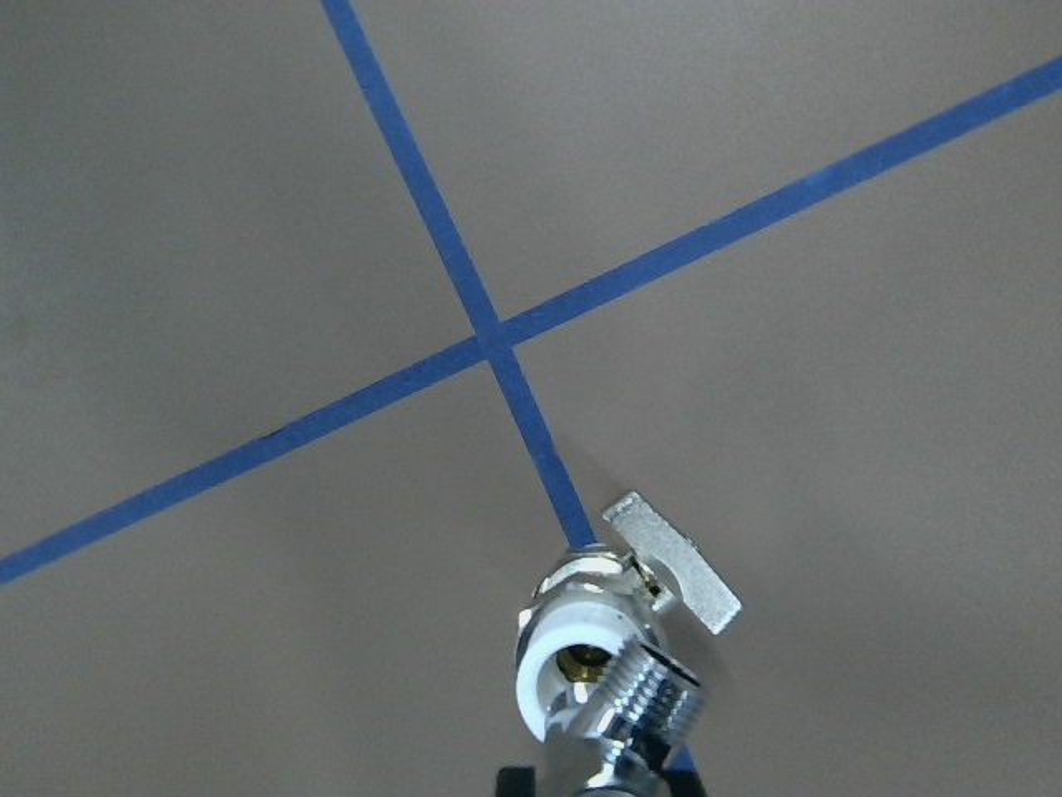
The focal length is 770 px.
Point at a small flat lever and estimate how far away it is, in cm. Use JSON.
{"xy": [674, 567], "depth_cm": 22.5}
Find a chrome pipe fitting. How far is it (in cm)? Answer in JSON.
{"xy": [649, 708], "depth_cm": 15.1}
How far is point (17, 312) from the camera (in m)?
0.315
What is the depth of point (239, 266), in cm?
30.0
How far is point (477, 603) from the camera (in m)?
0.289
